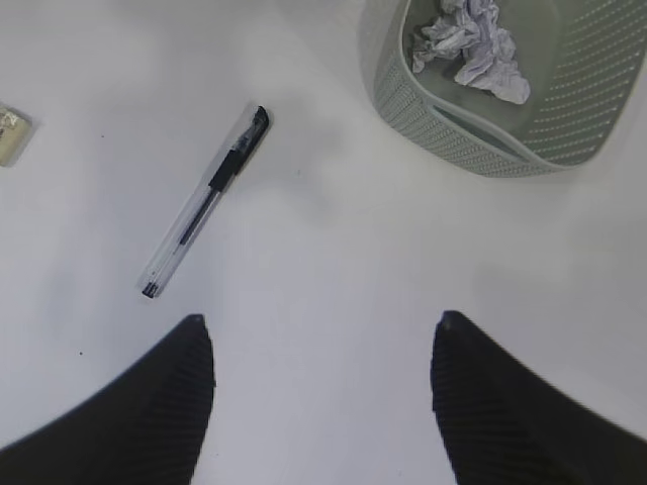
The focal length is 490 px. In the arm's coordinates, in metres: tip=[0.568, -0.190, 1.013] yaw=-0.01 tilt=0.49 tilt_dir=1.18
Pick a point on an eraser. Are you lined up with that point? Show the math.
Eraser: at (11, 134)
Going straight down, the gripper lands at: (249, 269)
Offset right in the image ≈ -0.147 m
Offset up in the image ≈ 0.086 m
Image right, in the arm's axes = (cos(yaw), sin(yaw)) = (cos(-0.01), sin(-0.01)) = (1.000, -0.010)
Image up, in the arm's axes = (-sin(yaw), cos(yaw)) = (0.010, 1.000)
Move = offset right × image right + offset up × image up = -0.147 × (1.000, -0.010) + 0.086 × (0.010, 1.000) = (-0.146, 0.087) m
New position = tip + move = (0.568, -0.190) + (-0.146, 0.087) = (0.422, -0.103) m
Distance to move = √((-0.146)² + 0.087²) = 0.170 m
Lined up (within 0.02 m)? 0.170 ≥ 0.02, so no
